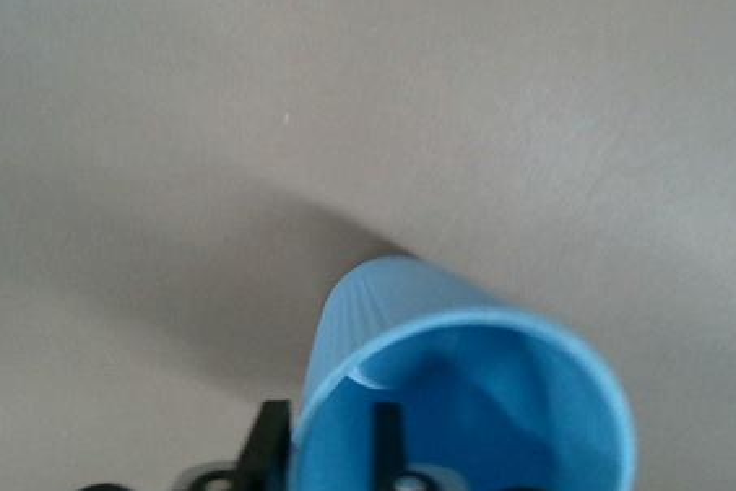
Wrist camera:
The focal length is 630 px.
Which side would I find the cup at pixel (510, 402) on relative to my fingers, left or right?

Right, as far as I can tell.

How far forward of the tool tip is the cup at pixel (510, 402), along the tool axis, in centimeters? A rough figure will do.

3 cm forward.

